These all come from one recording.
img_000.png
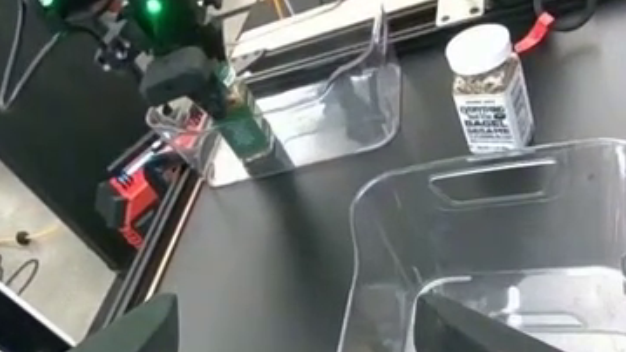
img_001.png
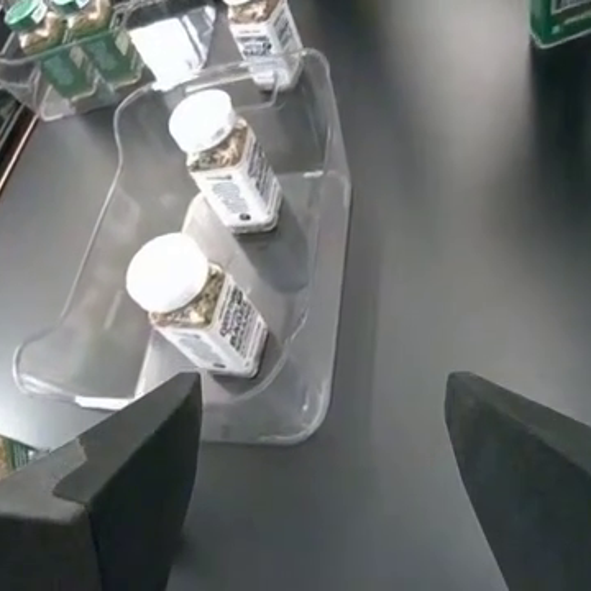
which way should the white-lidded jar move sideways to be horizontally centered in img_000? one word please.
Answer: Left.
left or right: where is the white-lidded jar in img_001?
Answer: Left.
